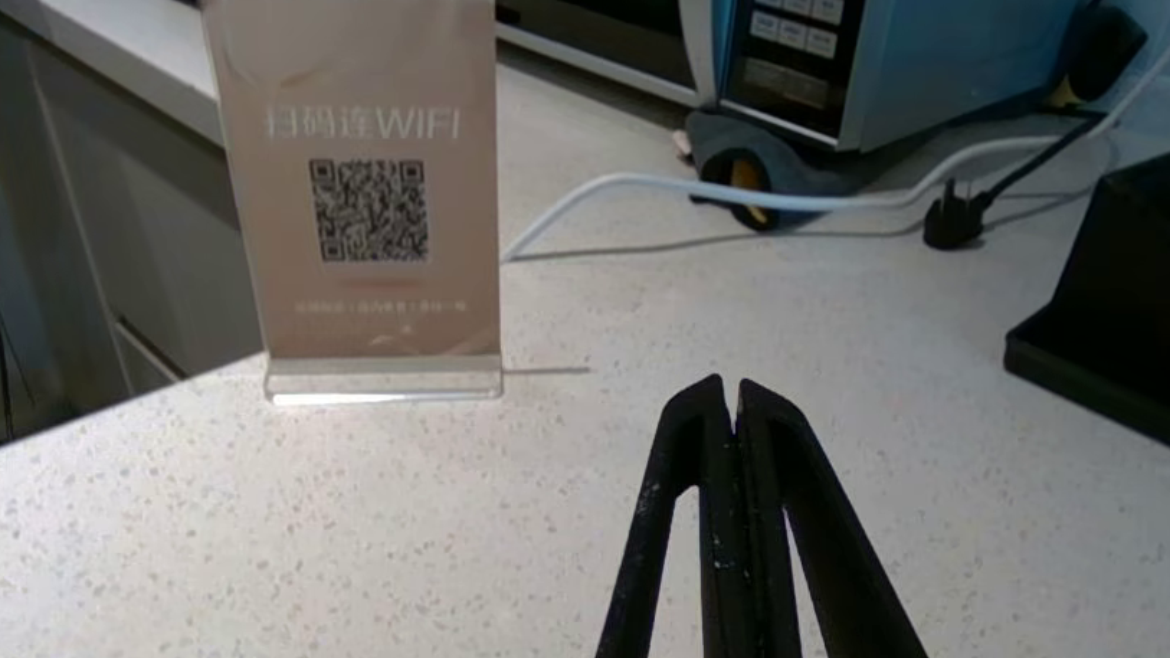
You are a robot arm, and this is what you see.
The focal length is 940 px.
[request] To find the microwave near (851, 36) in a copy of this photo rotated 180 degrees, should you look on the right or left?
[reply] left
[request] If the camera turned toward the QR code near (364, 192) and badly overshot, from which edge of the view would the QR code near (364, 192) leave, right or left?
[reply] right
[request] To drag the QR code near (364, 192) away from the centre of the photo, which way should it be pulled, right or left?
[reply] left
